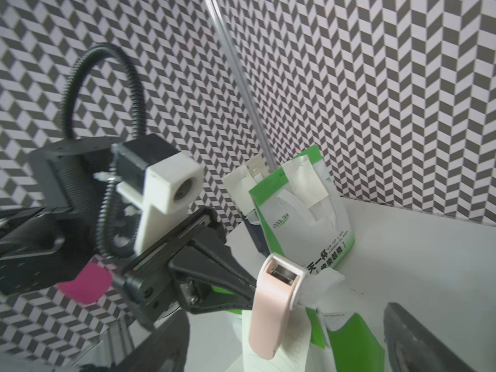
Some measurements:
how far till the fingertips are even with the stapler at x=273, y=302
a) 1.6 inches
b) 1.1 inches
=> b)
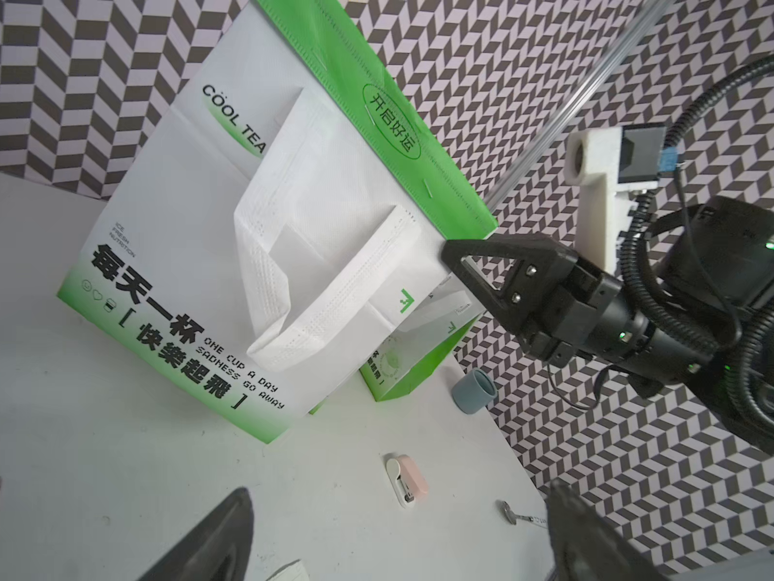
how far till the fingertips are even with the white non-woven strap handle at x=334, y=294
a) 9.7 inches
b) 5.3 inches
c) 2.9 inches
d) 17.6 inches
=> b)
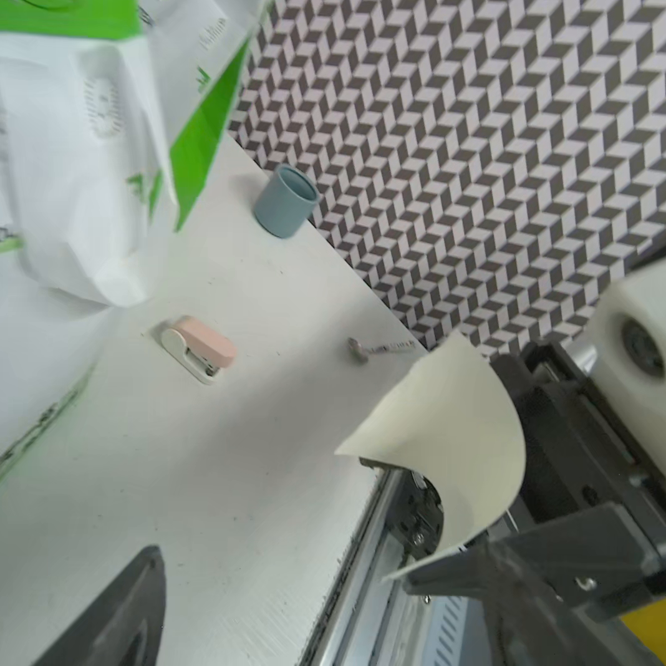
how far till the fingertips are even with the cream receipt at x=446, y=436
a) 2.5 inches
b) 0.7 inches
c) 0.3 inches
d) 1.3 inches
=> a)
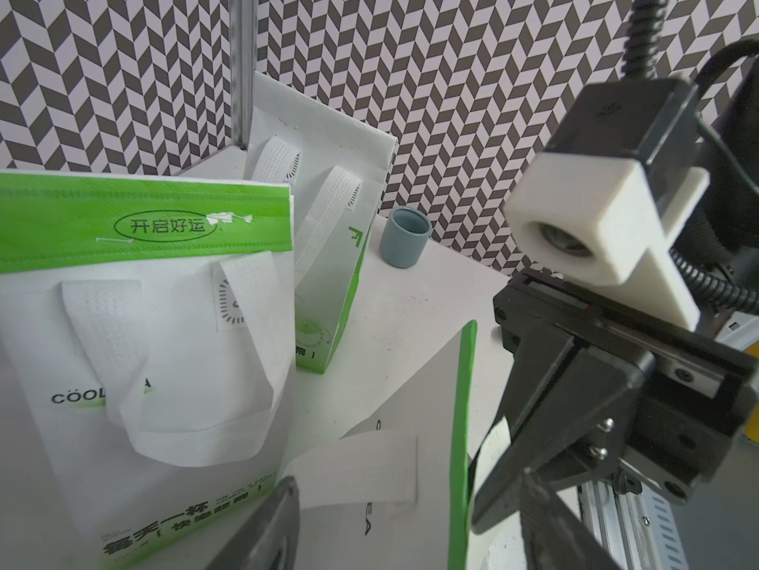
how far till the fingertips are even with the raised receipt at x=492, y=441
a) 0.5 inches
b) 1.0 inches
=> b)
